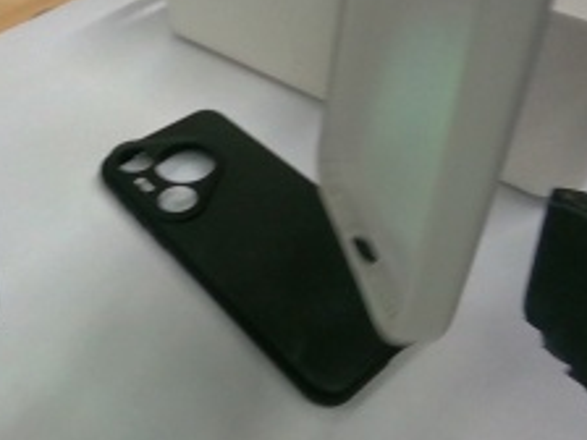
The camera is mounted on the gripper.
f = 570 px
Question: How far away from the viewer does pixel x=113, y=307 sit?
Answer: It's 23.3 centimeters away.

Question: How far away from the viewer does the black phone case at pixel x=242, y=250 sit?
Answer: It's 24.7 centimeters away.

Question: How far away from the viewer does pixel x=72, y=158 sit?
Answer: It's 29.0 centimeters away.

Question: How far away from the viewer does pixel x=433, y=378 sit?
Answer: It's 22.7 centimeters away.

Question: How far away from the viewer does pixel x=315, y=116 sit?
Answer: It's 32.8 centimeters away.

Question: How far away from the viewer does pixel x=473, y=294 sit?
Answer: It's 25.5 centimeters away.

